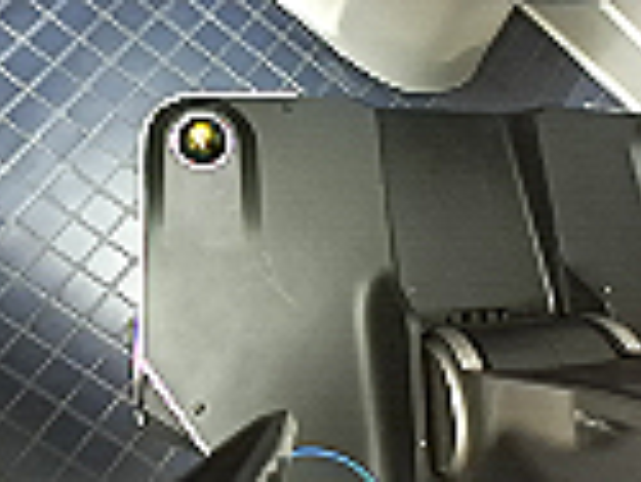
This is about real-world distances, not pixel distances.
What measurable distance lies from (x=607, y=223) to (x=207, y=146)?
429 millimetres

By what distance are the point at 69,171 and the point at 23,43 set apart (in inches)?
7.83

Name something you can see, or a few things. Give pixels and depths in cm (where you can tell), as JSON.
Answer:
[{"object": "dark blue tiled floor", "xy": [33, 192], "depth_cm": 67.4}, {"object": "toilet", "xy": [397, 43]}]

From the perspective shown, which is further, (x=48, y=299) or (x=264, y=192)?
(x=48, y=299)

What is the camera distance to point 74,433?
648mm

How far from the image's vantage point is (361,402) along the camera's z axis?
0.403 metres

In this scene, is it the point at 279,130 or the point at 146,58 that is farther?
the point at 146,58

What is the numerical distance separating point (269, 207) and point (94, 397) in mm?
427

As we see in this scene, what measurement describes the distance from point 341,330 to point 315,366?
3.9cm

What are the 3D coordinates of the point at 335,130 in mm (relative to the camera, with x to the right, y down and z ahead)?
(16, -112, 470)

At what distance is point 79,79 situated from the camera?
0.705 metres

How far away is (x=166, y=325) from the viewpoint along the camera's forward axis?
0.399 metres

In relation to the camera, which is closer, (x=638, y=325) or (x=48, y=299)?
(x=638, y=325)

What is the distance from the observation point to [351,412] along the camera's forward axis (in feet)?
1.310

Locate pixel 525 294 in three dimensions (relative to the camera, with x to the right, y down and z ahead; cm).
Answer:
(22.4, 5.9, 48.5)

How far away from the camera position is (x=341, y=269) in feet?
1.424

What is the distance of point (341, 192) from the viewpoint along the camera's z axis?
454 mm

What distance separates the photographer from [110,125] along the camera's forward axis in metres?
0.702
